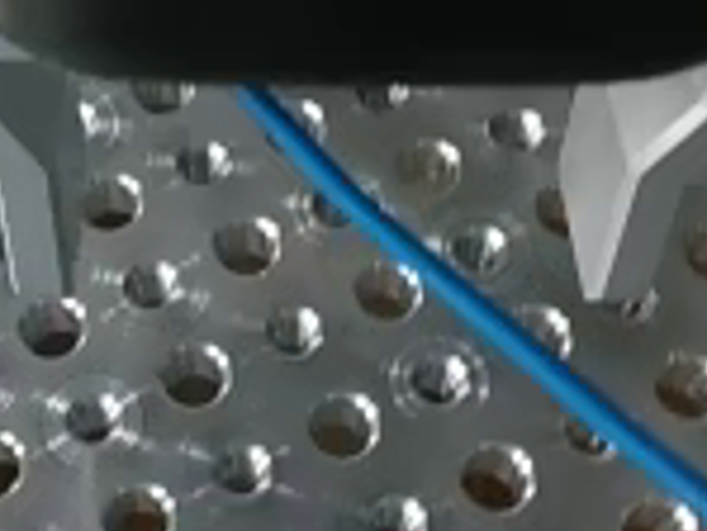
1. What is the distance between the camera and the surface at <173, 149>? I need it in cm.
20.1 centimeters or so.
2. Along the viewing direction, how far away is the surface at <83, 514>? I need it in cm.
Depth: 17.7 centimeters.
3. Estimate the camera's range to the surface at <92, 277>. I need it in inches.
7.6 inches, roughly.
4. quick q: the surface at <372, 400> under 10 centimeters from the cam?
No
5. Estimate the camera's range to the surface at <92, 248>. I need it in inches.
Looks like 7.6 inches.
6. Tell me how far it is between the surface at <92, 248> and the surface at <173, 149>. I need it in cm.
About 1.9 centimeters, straight-line.
